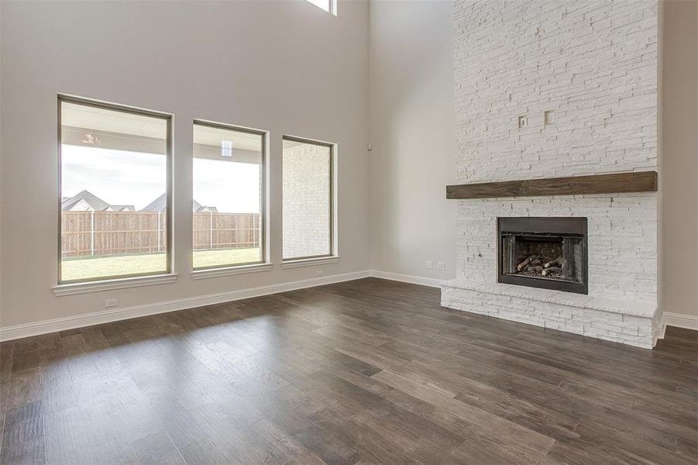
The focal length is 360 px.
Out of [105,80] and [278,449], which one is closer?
[278,449]

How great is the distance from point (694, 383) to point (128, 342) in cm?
452

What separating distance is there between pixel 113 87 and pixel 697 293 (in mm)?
6607

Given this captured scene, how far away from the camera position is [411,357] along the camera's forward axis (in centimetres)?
292

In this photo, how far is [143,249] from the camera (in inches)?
170

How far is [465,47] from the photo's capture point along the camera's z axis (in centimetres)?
476

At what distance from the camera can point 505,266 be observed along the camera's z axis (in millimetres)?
4488

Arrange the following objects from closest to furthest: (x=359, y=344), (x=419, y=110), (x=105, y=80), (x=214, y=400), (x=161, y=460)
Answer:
(x=161, y=460) < (x=214, y=400) < (x=359, y=344) < (x=105, y=80) < (x=419, y=110)

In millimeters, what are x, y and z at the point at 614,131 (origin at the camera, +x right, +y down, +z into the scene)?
(2711, -1032, 3631)

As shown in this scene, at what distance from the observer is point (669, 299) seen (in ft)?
12.6

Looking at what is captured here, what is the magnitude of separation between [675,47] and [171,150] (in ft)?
19.0

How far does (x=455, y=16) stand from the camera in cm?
486

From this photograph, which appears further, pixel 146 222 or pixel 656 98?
pixel 146 222

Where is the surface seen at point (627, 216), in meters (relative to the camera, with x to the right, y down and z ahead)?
(2.78, -0.16, 3.56)

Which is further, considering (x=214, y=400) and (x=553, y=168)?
(x=553, y=168)

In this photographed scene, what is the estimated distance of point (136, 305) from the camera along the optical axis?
4129 mm

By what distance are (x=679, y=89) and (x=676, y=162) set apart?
76cm

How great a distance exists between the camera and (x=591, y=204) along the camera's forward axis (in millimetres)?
3771

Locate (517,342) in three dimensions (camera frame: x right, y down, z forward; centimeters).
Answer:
(154, 101, 325)

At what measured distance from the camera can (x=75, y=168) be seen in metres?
3.88

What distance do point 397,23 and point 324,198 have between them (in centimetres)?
336

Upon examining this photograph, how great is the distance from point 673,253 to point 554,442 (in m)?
3.26

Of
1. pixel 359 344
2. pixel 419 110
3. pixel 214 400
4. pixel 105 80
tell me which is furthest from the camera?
pixel 419 110
